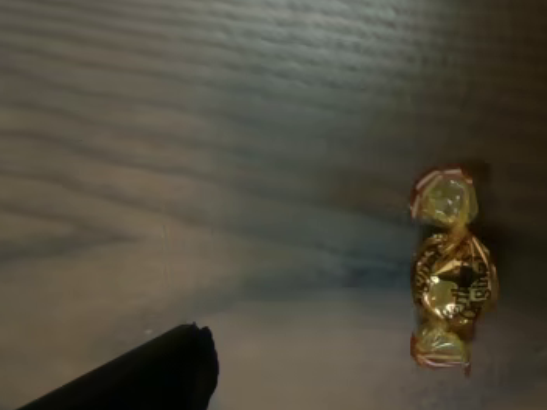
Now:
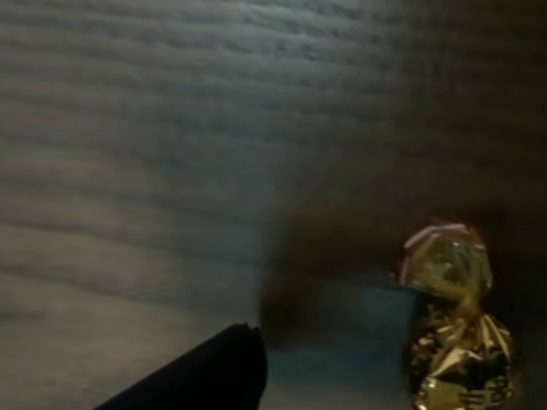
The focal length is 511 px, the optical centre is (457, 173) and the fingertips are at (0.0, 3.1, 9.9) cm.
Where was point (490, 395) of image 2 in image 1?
[474, 292]
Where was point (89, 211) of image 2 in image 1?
[180, 156]
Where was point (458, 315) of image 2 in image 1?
[453, 235]
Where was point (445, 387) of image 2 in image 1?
[443, 283]
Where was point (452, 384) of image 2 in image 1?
[449, 281]
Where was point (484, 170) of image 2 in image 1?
[475, 131]
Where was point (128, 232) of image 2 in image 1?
[208, 173]
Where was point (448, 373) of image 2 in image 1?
[445, 274]
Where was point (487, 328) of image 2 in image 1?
[472, 245]
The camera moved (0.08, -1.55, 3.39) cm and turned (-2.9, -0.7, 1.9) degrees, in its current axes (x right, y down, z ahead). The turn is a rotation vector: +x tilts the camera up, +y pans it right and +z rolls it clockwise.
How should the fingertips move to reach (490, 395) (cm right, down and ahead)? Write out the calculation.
Same point in image 1: (474, 292)
Lens distortion: small
Without the rotation = (474, 292) rotated by (2.9, 0.7, -1.9) degrees = (484, 264)
Shift in y = 264 - 395 = -131 px
Pixels from centre = 264 - 173 = 91 px
Depth = (focal length × move down - pixels from centre × move ahead) / shift = (511 × (-1.55) - 91 × 3.39) / (-131) = (-792.05 - 308.49) / (-131) = -1100.54 / (-131) = 8.4 cm
Right of the camera = (x - centre x) × depth / focal length = (490 - 457) × 8.4 / 511 = 0.5 cm
Down from the camera = (y - centre y) × depth / focal length = (395 - 173) × 8.4 / 511 = 3.6 cm
From the fingertips = (right, down, depth) - fingertips = (0.5, 3.6, 8.4) - (0.0, 3.1, 9.9) = (0.5, 0.5, -1.5) cm
Would the fingertips close on that exact spot? yes
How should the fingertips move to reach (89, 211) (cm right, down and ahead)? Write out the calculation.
Same point in image 1: (180, 156)
Lens distortion: small
Without the rotation = (180, 156) rotated by (2.9, 0.7, -1.9) degrees = (187, 139)
Shift in x = 187 - 89 = 98 px
Pixels from centre = 187 - 457 = -270 px
Depth = (focal length × move right - pixels from centre × move ahead) / shift = (511 × 0.08 - (-270) × 3.39) / 98 = (40.88 - (-915.3)) / 98 = 956.18 / 98 = 9.8 cm
Right of the camera = (x - centre x) × depth / focal length = (89 - 457) × 9.8 / 511 = -7.1 cm
Down from the camera = (y - centre y) × depth / focal length = (211 - 173) × 9.8 / 511 = 0.7 cm
From the fingertips = (right, down, depth) - fingertips = (-7.1, 0.7, 9.8) - (0.0, 3.1, 9.9) = (-7.1, -2.4, -0.1) cm
Would the fingertips close on that exact spot? no
